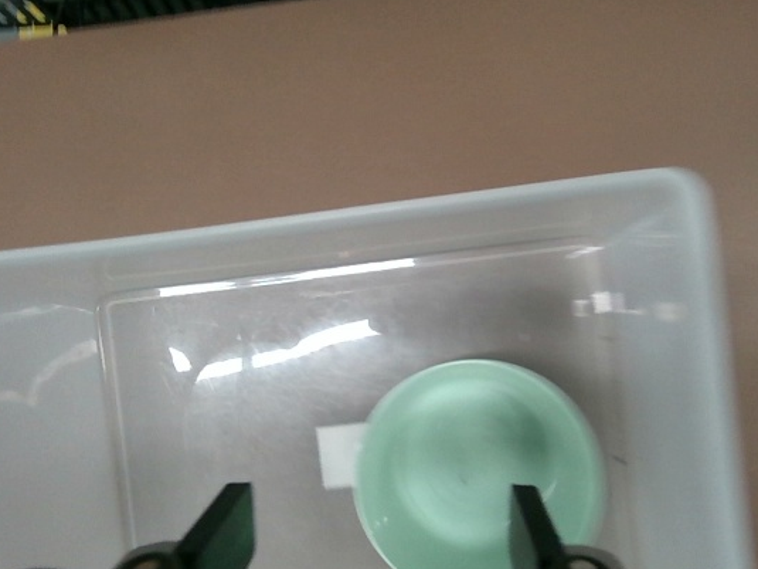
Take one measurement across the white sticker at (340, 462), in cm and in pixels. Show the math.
True size ≈ 3.7 cm
Endpoints: (340, 424), (340, 488)
Size in the image = 488 - 424 = 64 px
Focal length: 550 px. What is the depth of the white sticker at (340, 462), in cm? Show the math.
Distance = focal length * true size / size in the image = 550 * 3.7 / 64 = 31.8 cm
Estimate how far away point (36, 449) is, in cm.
27.3
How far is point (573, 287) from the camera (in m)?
0.314
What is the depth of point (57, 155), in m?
0.325
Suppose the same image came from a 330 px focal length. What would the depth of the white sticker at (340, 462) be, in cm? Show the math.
Distance = focal length * true size / size in the image = 330 * 3.7 / 64 = 19.1 cm
